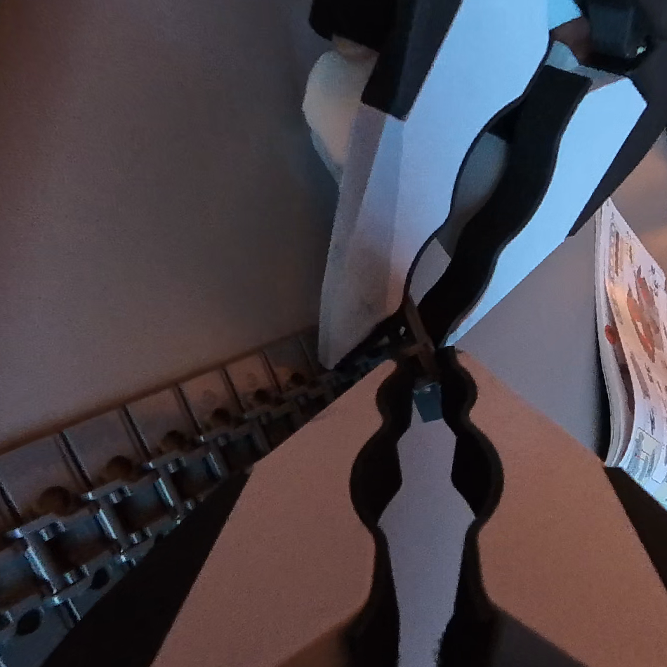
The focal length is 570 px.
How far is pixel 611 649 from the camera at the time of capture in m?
0.057

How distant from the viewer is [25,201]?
0.122 m

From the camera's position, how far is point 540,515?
0.257ft

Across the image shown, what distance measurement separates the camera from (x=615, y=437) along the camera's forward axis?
269 mm

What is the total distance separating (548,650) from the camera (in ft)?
0.192

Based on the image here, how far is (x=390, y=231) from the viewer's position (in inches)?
5.22

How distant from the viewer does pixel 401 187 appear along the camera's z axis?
0.128 metres

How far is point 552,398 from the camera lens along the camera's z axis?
0.253 metres

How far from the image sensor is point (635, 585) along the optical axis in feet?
0.212
